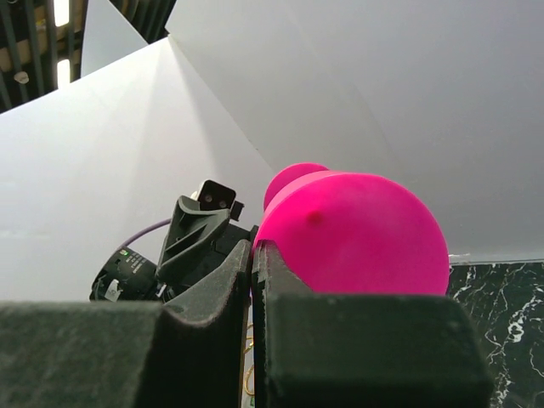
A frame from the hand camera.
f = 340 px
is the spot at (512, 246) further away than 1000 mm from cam No
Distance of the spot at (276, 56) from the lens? 82.7 cm
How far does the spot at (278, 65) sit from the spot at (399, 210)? 78.3 cm
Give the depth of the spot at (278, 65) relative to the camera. 84.1 cm
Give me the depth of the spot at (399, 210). 14.6 cm
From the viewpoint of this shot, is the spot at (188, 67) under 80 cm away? No
